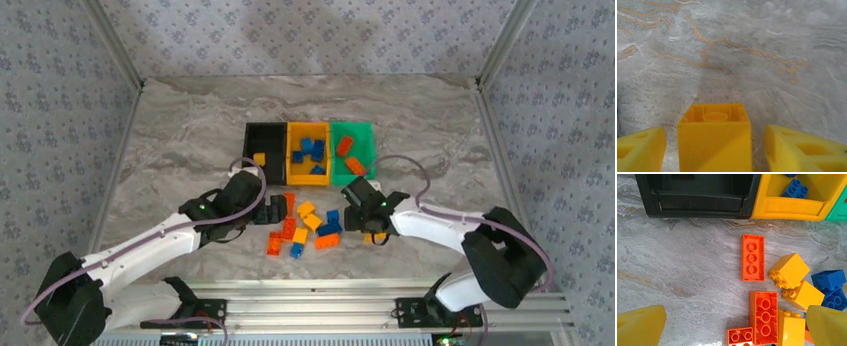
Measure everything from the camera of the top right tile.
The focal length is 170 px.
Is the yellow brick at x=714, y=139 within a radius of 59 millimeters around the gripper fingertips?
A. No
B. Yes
B. Yes
